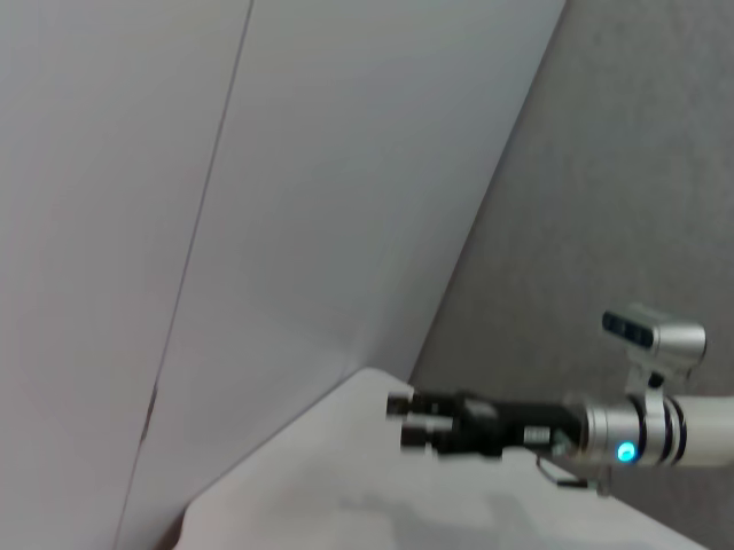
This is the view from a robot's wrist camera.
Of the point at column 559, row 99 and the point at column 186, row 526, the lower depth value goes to the point at column 186, row 526.
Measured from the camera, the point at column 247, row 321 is 55.2 cm away.
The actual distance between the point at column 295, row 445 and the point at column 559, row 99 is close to 67.5 cm.
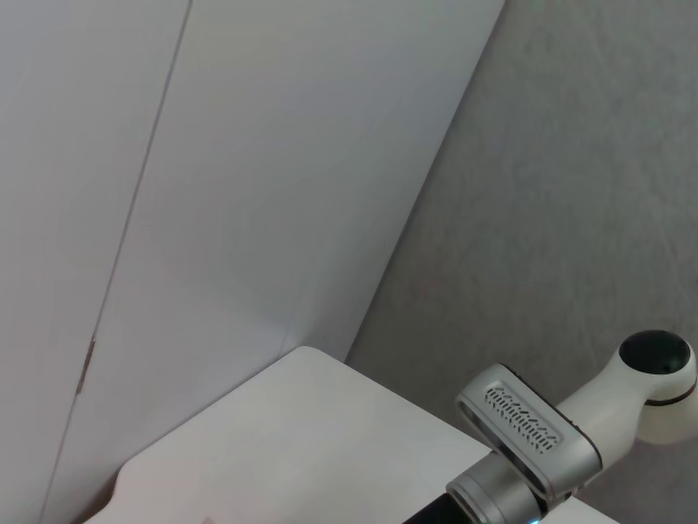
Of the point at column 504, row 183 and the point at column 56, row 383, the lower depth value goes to the point at column 56, row 383.
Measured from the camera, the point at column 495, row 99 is 107.9 cm away.
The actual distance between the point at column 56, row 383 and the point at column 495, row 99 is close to 84.9 cm.
